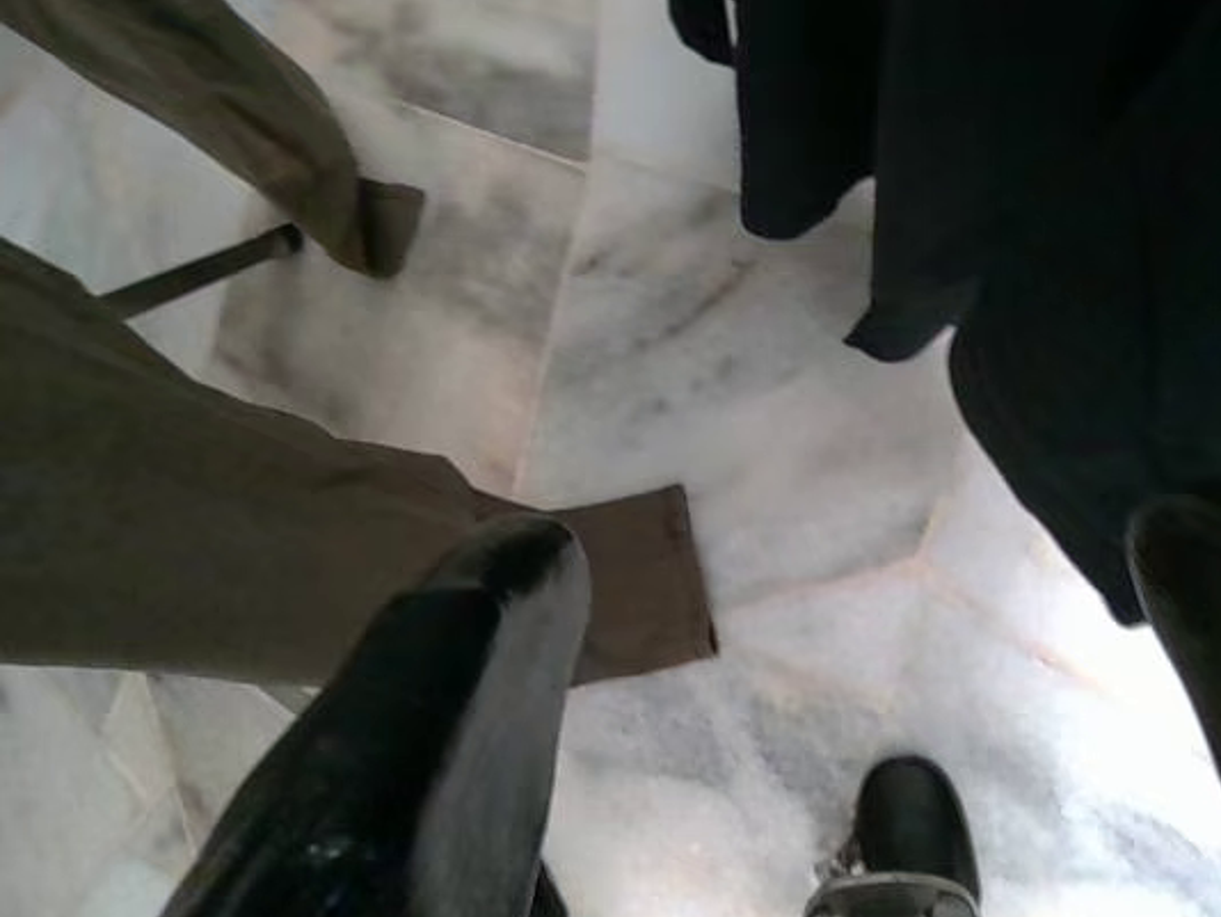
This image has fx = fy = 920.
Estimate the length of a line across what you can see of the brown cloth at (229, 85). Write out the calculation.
Actual size ≈ 6.9 cm
Opposite edges: (191, 140), (262, 39)
Size in pixels = √((262 - 191)² + (140 - 39)²) = 123 px
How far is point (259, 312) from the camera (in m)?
0.764
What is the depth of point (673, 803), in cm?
63.5
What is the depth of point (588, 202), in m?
0.700
